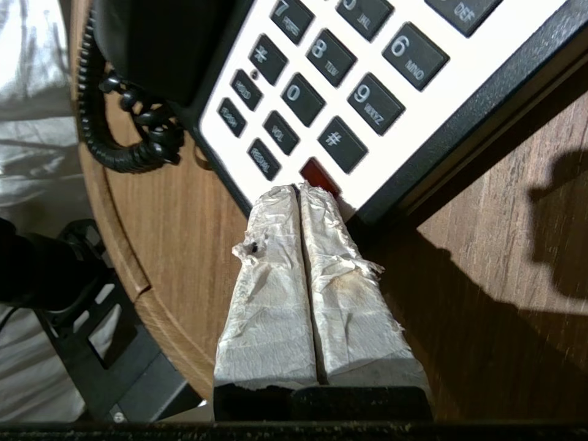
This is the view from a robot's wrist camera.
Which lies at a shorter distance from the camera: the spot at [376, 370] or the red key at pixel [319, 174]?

The spot at [376, 370] is closer.

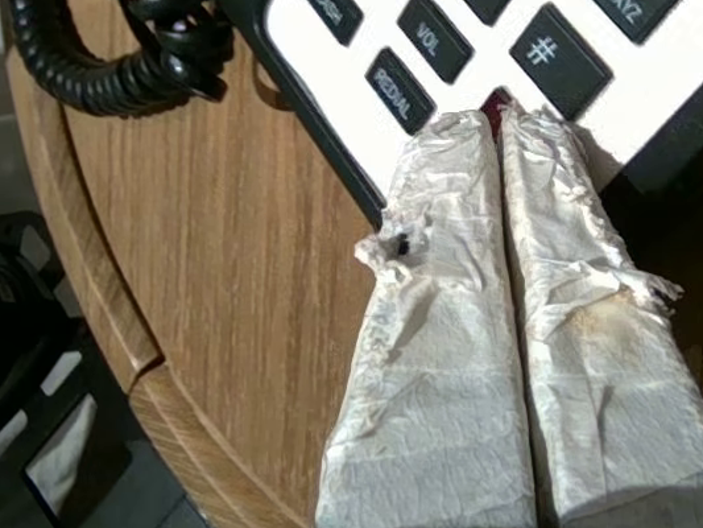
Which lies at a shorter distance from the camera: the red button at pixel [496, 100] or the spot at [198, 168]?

The red button at pixel [496, 100] is closer.

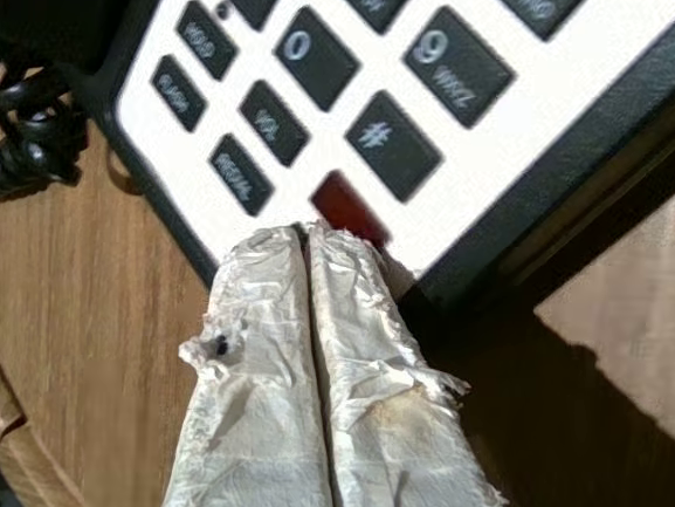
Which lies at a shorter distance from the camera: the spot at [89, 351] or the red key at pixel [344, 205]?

The red key at pixel [344, 205] is closer.

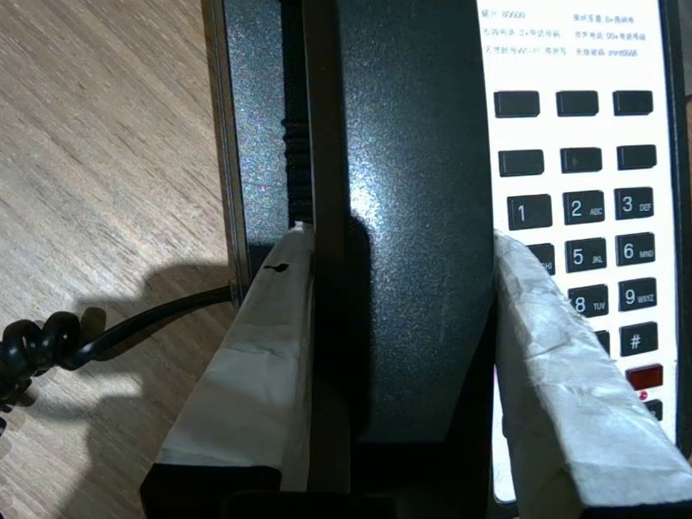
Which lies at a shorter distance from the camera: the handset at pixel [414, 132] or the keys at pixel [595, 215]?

The handset is closer.

